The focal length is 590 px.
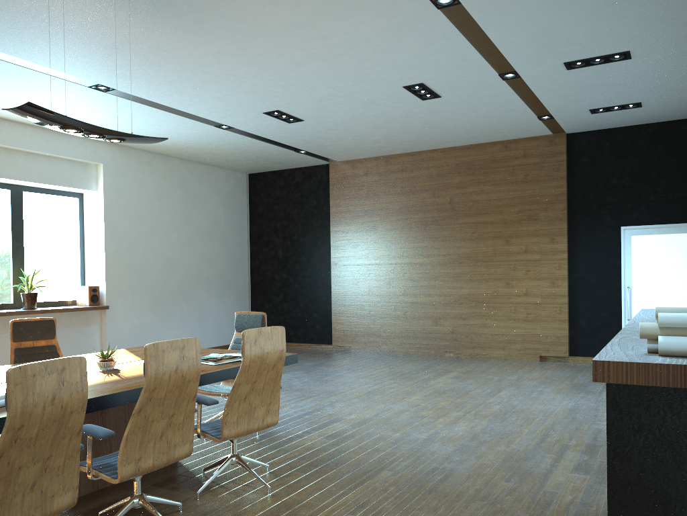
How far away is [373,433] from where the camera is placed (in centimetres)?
550

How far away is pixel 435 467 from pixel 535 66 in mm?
4493

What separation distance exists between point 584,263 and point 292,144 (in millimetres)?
5189

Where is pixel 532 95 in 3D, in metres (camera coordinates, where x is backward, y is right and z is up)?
(-7.57, 2.41, 2.41)

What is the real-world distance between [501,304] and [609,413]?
29.1ft

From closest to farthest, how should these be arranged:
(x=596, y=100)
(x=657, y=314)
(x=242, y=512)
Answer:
(x=657, y=314)
(x=242, y=512)
(x=596, y=100)

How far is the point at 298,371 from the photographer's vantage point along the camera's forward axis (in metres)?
9.18

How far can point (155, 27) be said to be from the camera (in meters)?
5.32

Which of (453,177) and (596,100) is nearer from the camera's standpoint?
(596,100)

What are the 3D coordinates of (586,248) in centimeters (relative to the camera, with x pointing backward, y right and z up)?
(-954, 390, 59)

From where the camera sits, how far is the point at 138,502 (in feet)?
11.2

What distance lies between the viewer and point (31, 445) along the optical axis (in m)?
2.48

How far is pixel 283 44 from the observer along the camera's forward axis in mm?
5751

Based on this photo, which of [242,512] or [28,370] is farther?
[242,512]

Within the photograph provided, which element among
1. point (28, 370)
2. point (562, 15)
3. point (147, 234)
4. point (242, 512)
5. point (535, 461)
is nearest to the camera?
point (28, 370)

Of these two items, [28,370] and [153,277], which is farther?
[153,277]

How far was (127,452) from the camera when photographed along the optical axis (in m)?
3.14

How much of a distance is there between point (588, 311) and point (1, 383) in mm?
8371

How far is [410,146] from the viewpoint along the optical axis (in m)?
10.4

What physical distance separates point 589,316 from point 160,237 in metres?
7.46

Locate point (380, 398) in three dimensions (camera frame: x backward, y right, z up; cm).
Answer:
(-706, 43, -134)

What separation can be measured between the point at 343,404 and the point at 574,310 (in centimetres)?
480

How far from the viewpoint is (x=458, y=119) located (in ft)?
28.5
